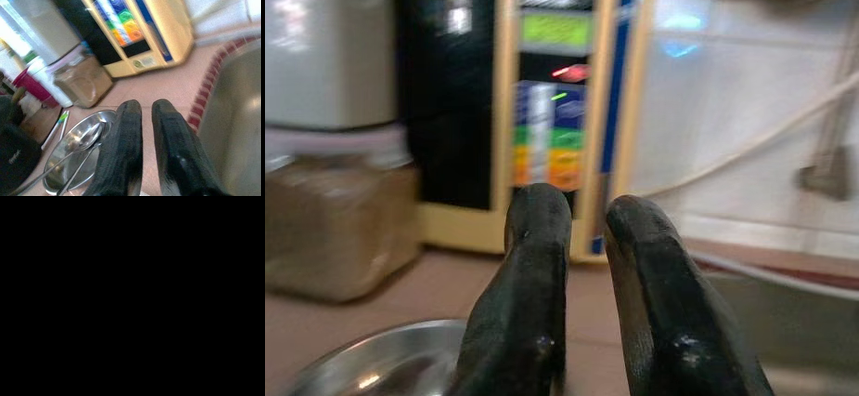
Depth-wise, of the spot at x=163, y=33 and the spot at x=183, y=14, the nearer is the spot at x=163, y=33.
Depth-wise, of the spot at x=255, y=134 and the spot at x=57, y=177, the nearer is the spot at x=57, y=177.
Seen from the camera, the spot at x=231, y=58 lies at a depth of 30.9cm.
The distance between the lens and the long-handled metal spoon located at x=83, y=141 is 32.6cm.
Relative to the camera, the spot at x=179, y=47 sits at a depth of 32.3cm.
